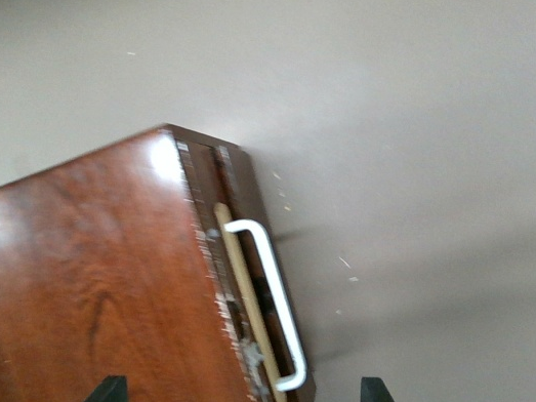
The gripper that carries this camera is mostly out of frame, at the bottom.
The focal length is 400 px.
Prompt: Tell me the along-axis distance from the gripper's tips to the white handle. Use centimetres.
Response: 19.8 centimetres

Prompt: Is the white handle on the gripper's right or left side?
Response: right

